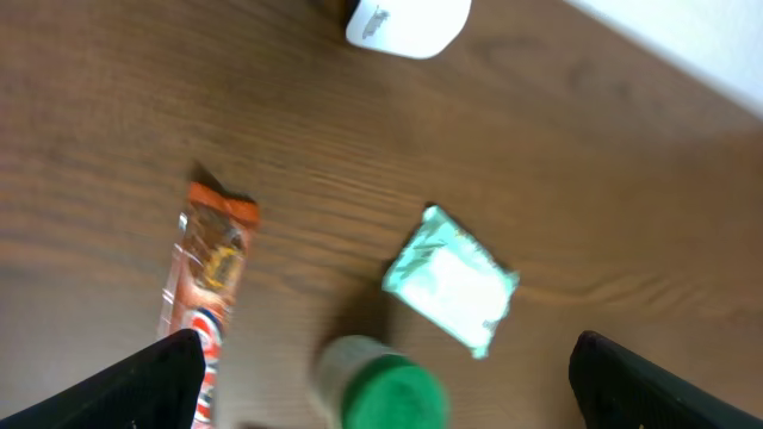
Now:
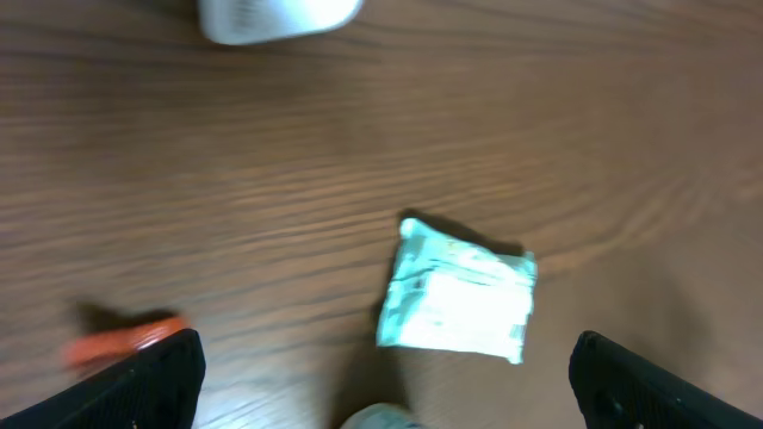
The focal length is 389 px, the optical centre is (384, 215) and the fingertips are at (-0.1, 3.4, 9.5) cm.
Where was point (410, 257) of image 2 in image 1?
[426, 234]
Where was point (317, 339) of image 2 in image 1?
[340, 267]
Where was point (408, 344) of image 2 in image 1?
[404, 298]
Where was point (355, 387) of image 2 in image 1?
[352, 318]
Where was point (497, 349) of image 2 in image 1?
[469, 333]
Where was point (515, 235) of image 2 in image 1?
[508, 257]
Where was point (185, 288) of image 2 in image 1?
[265, 189]
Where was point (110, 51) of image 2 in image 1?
[282, 22]
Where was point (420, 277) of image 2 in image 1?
[429, 249]
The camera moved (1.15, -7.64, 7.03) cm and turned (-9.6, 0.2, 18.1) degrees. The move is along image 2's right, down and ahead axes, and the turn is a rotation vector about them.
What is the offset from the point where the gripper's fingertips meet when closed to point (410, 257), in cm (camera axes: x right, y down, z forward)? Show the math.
Match in image 1: (426, 234)
Lens distortion: small
Without the rotation = (426, 234) rotated by (9.6, -0.2, -18.1) degrees = (419, 156)
Shift in y = 156 - 257 = -101 px
Pixels from centre = 156 - 215 = -59 px
Depth = (focal length · move down - pixels from centre · move ahead) / shift = (389 · (-7.64) - (-59) · 7.03) / (-101) = (-2971.96 - (-414.77)) / (-101) = -2557.19 / (-101) = 25.3 cm
Right of the camera = (x - centre x) · depth / focal length = (410 - 384) · 25.3 / 389 = 1.7 cm
Down from the camera = (y - centre y) · depth / focal length = (257 - 215) · 25.3 / 389 = 2.7 cm
Offset = (right, down, depth) - fingertips = (1.7, 2.7, 25.3) - (-0.1, 3.4, 9.5) = (1.8, -0.7, 15.8) cm
Would closing now pinch that exact spot? no
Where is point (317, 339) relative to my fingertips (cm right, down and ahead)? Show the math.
Match in image 1: (340, 267)
Lens distortion: small
Without the rotation = (340, 267) rotated by (9.6, -0.2, -18.1) degrees = (347, 214)
Shift in y = 214 - 339 = -125 px
Pixels from centre = 214 - 215 = -1 px
Depth = (focal length · move down - pixels from centre · move ahead) / shift = (389 · (-7.64) - (-1) · 7.03) / (-125) = (-2971.96 - (-7.03)) / (-125) = -2964.93 / (-125) = 23.7 cm
Right of the camera = (x - centre x) · depth / focal length = (317 - 384) · 23.7 / 389 = -4.1 cm
Down from the camera = (y - centre y) · depth / focal length = (339 - 215) · 23.7 / 389 = 7.6 cm
Offset = (right, down, depth) - fingertips = (-4.1, 7.6, 23.7) - (-0.1, 3.4, 9.5) = (-4.0, 4.2, 14.2) cm
Would closing now pinch that exact spot? no
